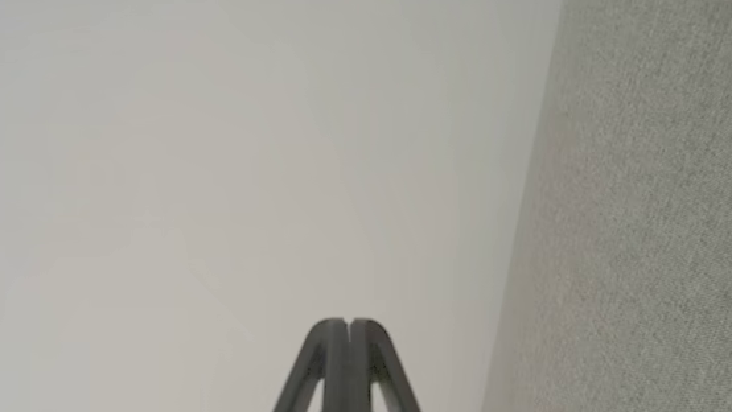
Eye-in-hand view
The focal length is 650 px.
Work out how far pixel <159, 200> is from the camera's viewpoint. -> 0.574m
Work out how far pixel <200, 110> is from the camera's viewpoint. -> 0.547m
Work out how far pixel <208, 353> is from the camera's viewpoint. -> 0.628m
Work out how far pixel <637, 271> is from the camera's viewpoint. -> 0.275m
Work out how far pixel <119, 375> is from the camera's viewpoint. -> 0.631m
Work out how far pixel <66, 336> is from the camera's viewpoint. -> 0.609m
